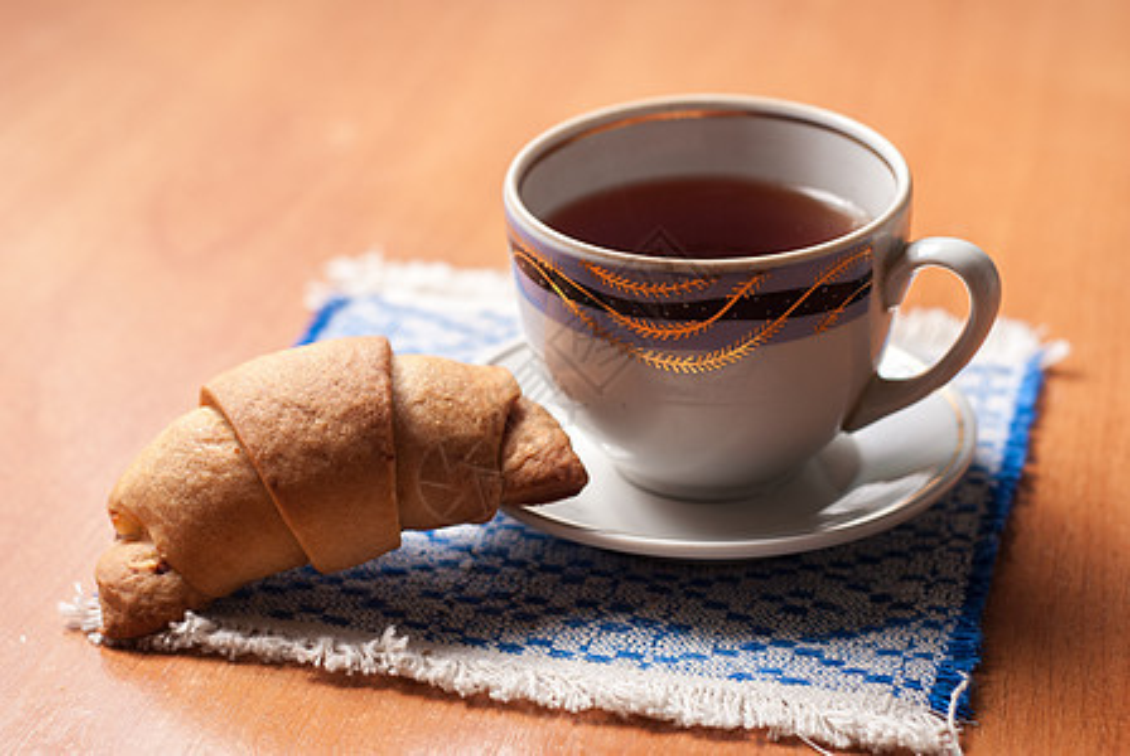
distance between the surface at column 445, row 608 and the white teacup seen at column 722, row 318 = 3.4 in
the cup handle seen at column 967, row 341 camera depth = 17.7 in
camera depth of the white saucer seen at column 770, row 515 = 17.7 in
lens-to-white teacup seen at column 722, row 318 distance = 16.6 in
